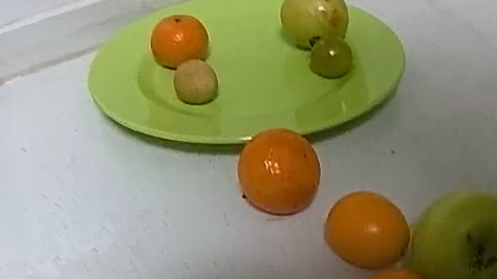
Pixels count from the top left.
Do you know how wide the orange located at <278, 166> is? Give it in cm. Tell me briefly. Answer: 3.9 cm, roughly.
Distance, the green plate located at <269, 86> to the orange located at <278, 166>? Give it in cm. Tell me briefly. Answer: I'd say 12.1 cm.
